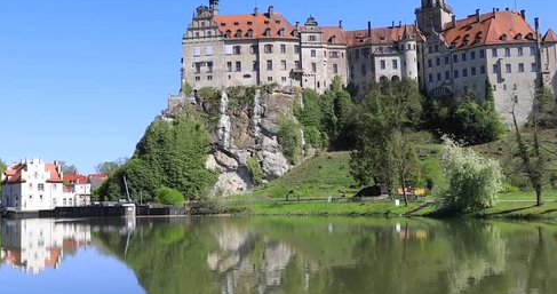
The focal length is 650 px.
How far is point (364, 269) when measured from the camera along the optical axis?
23306 mm

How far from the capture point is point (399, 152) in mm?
61428

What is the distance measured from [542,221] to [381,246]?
1762cm

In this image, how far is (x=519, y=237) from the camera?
109ft

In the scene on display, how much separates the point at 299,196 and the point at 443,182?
1556cm

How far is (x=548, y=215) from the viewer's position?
4485cm

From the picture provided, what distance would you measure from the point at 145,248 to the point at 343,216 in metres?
28.3

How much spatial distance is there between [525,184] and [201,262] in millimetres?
42072

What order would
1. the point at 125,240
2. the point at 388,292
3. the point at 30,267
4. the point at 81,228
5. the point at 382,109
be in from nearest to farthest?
the point at 388,292
the point at 30,267
the point at 125,240
the point at 81,228
the point at 382,109

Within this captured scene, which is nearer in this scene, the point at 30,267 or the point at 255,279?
the point at 255,279

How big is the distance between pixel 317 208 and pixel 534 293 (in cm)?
4650

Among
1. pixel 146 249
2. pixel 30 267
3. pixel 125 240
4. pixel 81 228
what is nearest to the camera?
pixel 30 267

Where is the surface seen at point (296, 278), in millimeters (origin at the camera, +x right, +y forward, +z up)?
(599, 21623, -4352)

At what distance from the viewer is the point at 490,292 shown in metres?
18.1

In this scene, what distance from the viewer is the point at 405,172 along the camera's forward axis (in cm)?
6159

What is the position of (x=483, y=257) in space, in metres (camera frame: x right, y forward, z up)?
(7.82, 25.40, -4.25)

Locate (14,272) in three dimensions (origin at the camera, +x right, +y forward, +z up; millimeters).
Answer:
(-10851, 26226, -5172)

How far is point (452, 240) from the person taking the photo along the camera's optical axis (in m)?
33.0

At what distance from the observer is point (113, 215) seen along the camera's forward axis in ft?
251

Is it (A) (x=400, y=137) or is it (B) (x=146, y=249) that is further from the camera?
(A) (x=400, y=137)

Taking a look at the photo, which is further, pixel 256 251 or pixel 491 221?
pixel 491 221

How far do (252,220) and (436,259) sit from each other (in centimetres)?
3475

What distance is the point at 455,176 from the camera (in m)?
50.9
